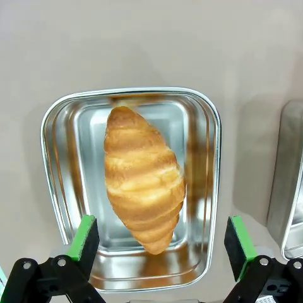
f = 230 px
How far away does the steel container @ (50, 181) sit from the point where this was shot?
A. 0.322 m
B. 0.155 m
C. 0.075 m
B
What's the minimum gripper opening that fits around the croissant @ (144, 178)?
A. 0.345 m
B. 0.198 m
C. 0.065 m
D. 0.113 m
C
